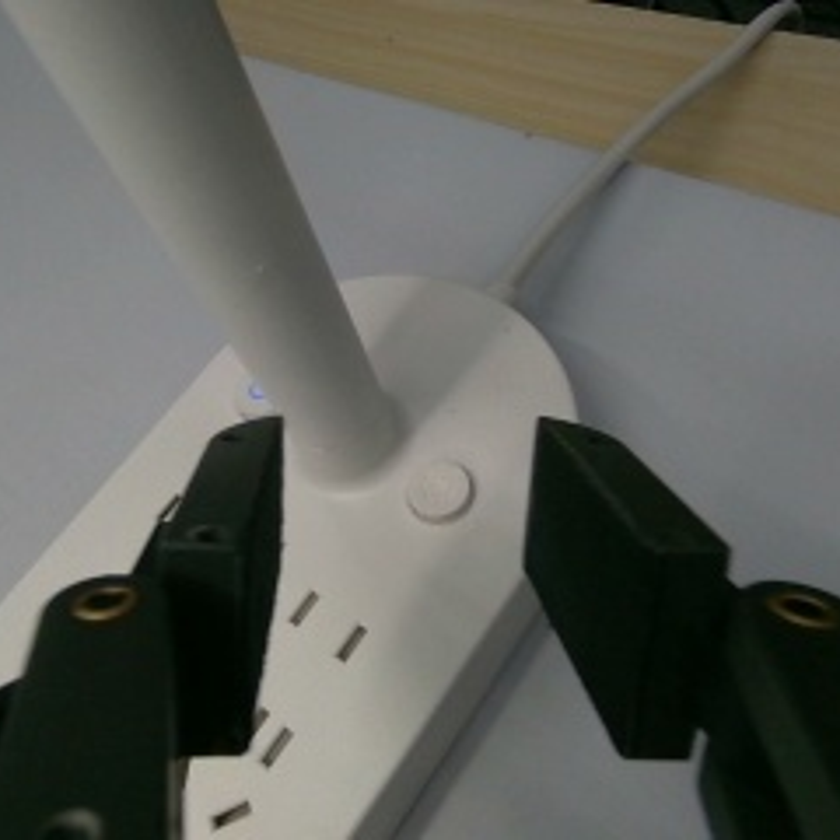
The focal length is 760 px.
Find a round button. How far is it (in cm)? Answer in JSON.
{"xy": [439, 488], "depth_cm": 16.0}
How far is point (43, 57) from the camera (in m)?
0.089
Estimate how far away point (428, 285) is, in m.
0.192
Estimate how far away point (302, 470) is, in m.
0.170
